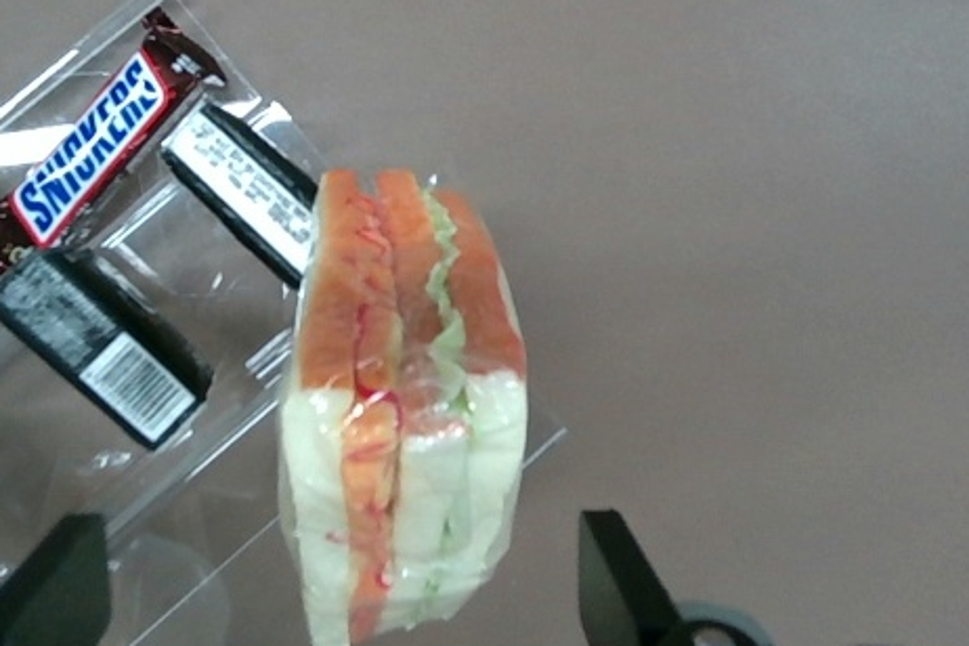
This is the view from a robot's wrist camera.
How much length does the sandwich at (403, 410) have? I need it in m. 0.134m.
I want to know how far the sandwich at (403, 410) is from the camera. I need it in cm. About 16.3cm.
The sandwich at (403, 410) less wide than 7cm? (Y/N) Y
